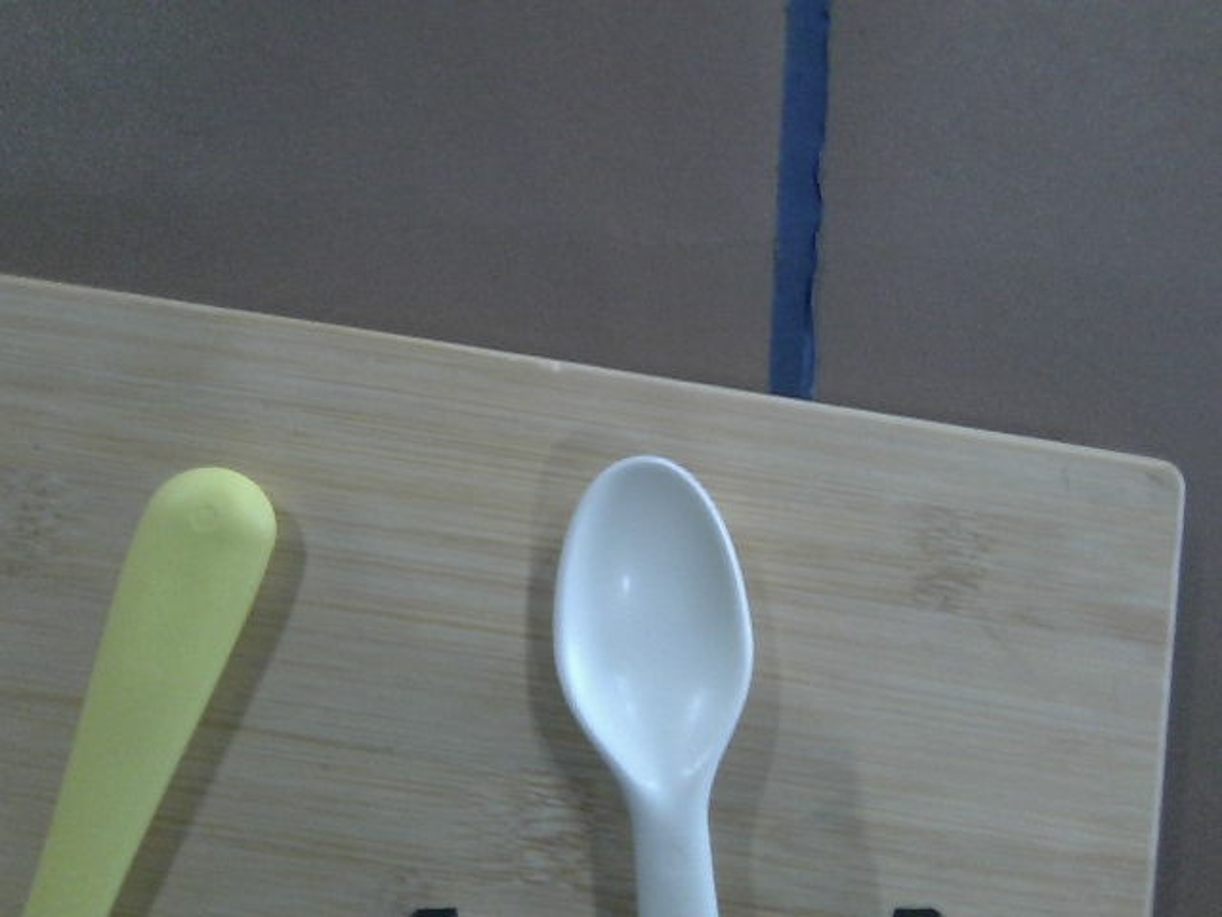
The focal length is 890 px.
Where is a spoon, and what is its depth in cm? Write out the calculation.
Pixel: (652, 597)
Opposite edges: (562, 686), (747, 686)
Size in pixels = 747 - 562 = 185 px
True size ~ 3.2 cm
Depth = focal length * true size / size in pixels = 890 * 3.2 / 185 = 15.4 cm
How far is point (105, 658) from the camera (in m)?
0.15
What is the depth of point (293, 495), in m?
0.16
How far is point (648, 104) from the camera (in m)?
0.19
